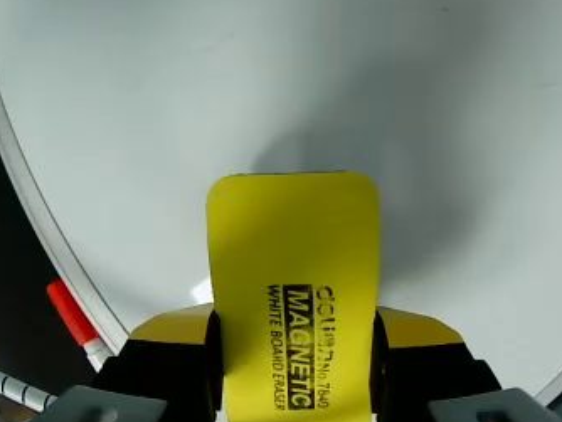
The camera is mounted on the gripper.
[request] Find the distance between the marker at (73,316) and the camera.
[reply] About 163 mm.
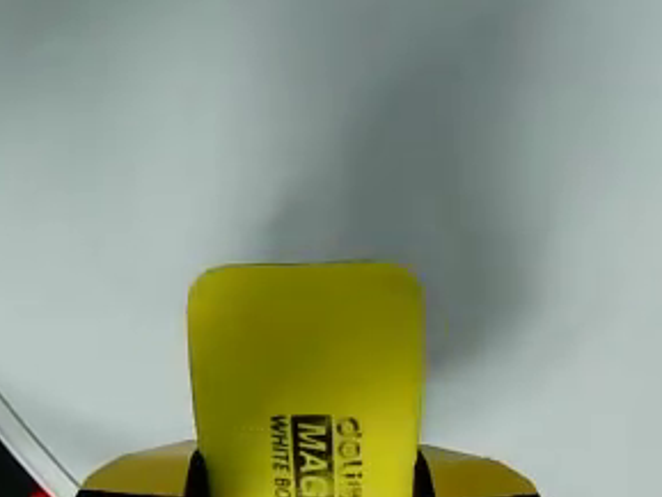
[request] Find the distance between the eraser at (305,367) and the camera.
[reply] About 90 mm.
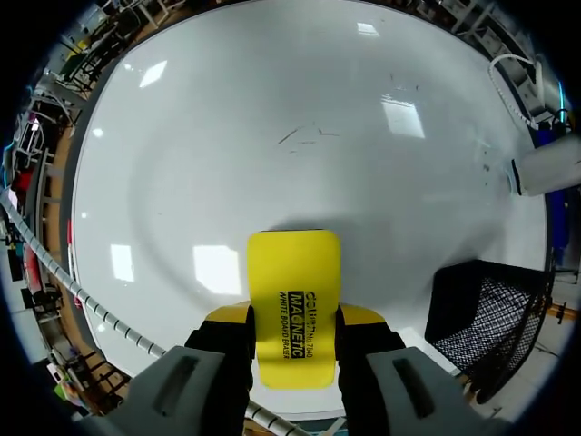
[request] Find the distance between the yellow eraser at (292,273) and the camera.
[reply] About 94 mm.
